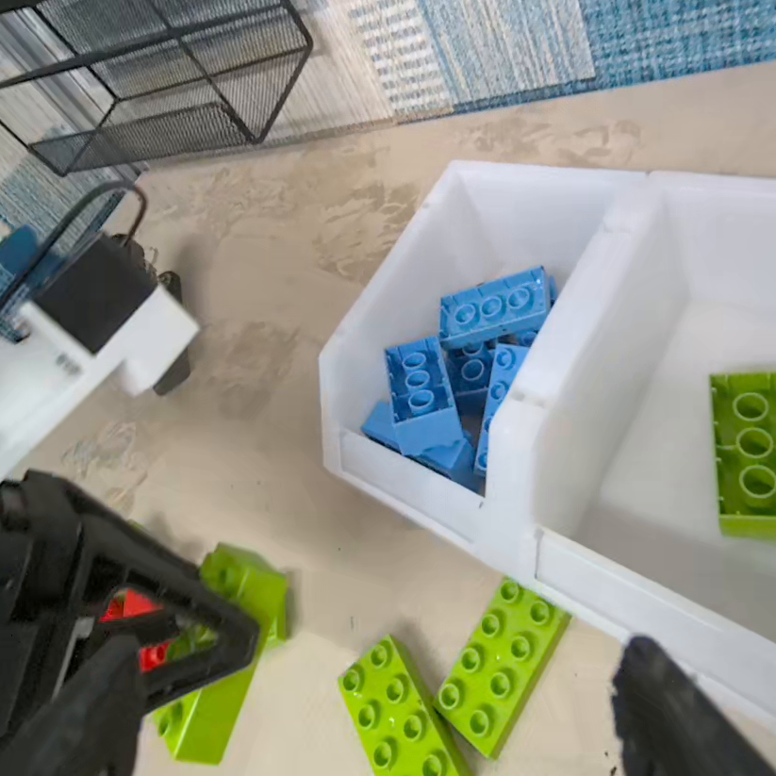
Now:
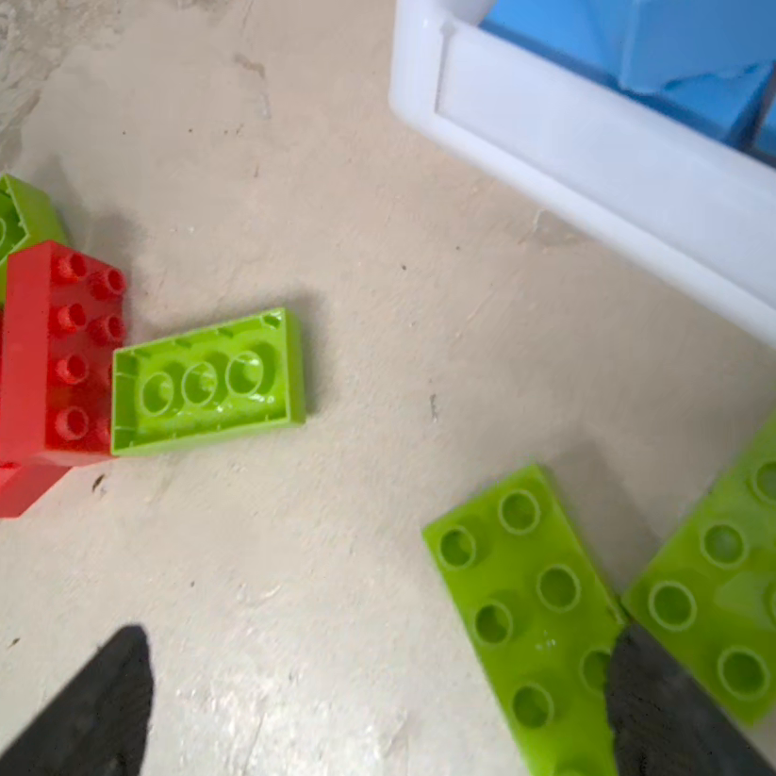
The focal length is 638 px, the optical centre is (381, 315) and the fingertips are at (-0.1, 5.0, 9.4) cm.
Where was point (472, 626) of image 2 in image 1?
[356, 721]
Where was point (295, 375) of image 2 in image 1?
[281, 612]
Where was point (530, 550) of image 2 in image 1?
[382, 674]
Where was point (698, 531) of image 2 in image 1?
[459, 655]
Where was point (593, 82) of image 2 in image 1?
[395, 452]
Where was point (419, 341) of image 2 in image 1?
[345, 588]
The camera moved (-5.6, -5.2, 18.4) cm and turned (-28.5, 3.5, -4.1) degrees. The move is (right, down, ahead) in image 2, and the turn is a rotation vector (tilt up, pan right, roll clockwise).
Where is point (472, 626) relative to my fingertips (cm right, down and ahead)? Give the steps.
Match in image 1: (356, 721)
Lens distortion: small, but non-square pixels can throw off triangulation
Estimated depth ≈ 13.7 cm
Right of the camera ≈ 2.0 cm
Down from the camera ≈ 6.3 cm
From the fingertips = (right, down, depth) − fingertips = (2.0, 6.3, 13.7) − (-0.1, 5.0, 9.4) = (2.1, 1.3, 4.3) cm
If I closed now, would that point be between the fingertips? no
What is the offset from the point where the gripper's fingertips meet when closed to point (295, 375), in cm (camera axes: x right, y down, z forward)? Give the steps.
Match in image 1: (281, 612)
Lens distortion: small, but non-square pixels can throw off triangulation
Estimated depth ≈ 18.3 cm
Right of the camera = (x − centre x) × depth ÷ focal length = (295 − 381) × 18.3 ÷ 638 = -2.5 cm
Down from the camera = (y − centre y) × depth ÷ focal length = (375 − 315) × 18.3 ÷ 638 = 1.7 cm
From the fingertips = (right, down, depth) − fingertips = (-2.5, 1.7, 18.3) − (-0.1, 5.0, 9.4) = (-2.4, -3.3, 8.9) cm
If I closed now, would that point be between the fingertips? no
